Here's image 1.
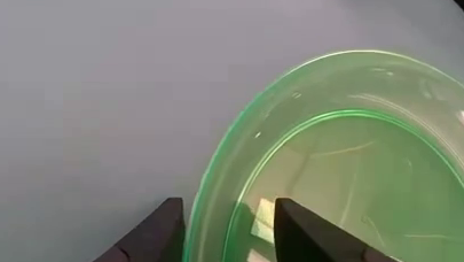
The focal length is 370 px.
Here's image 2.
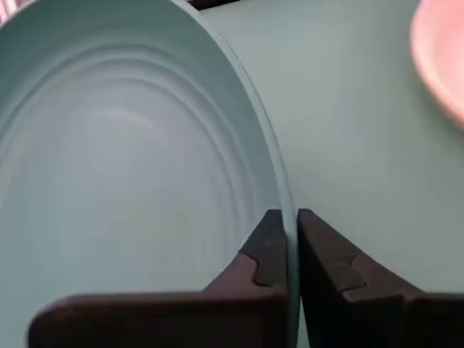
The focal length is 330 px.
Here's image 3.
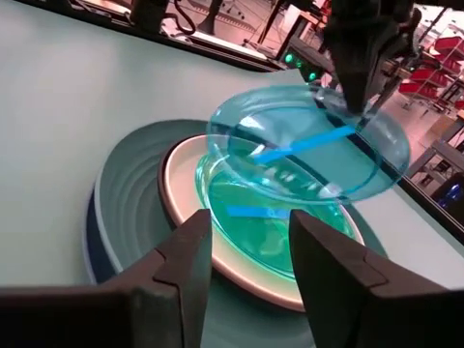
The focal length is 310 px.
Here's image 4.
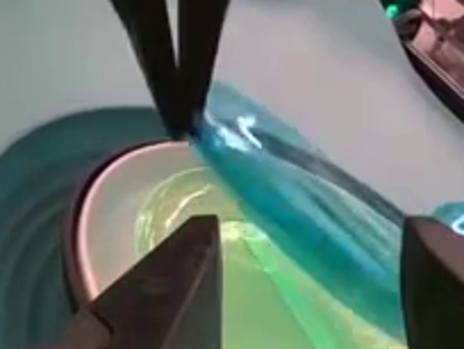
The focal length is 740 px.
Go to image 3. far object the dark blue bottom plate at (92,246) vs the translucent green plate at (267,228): the translucent green plate
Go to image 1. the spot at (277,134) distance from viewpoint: 12 centimeters
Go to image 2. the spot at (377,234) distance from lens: 15 centimeters
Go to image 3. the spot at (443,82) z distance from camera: 363 centimeters
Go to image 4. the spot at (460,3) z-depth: 374 centimeters
